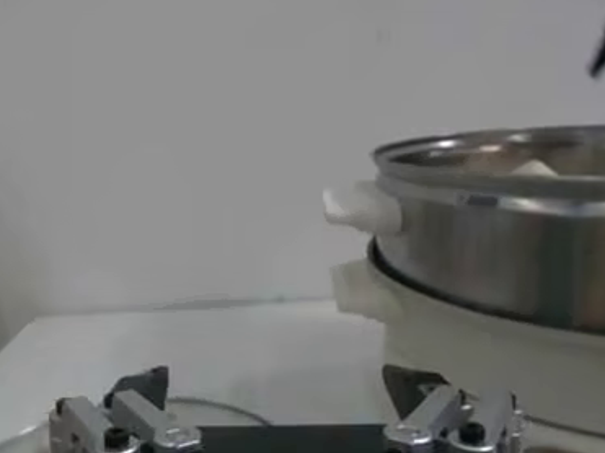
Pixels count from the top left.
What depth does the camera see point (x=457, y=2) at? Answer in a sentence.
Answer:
From the lens, point (x=457, y=2) is about 63.3 cm away.
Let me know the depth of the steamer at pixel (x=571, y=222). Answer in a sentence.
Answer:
The steamer at pixel (x=571, y=222) lies at roughly 25.7 cm from the camera.
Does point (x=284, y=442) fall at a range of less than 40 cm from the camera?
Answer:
Yes
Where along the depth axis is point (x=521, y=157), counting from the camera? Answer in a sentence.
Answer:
Seen from the camera, point (x=521, y=157) lies at a depth of 49.3 cm.
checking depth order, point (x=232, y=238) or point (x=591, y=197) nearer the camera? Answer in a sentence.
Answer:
Of point (x=232, y=238) and point (x=591, y=197), the lower depth value goes to point (x=591, y=197).
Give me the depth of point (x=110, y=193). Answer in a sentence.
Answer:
The range from the camera to point (x=110, y=193) is 66.0 cm.
